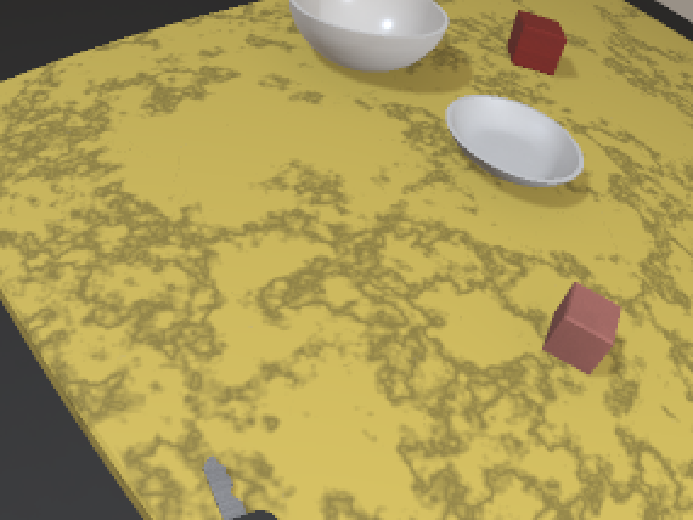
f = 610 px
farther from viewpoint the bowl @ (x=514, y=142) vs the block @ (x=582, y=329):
The bowl
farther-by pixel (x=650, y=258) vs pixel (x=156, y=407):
113 millimeters
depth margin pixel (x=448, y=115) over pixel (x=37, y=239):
91 millimeters
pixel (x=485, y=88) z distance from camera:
415 millimeters
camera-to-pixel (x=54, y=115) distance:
321 millimeters
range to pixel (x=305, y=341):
238 millimeters
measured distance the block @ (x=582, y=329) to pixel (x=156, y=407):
171 millimeters
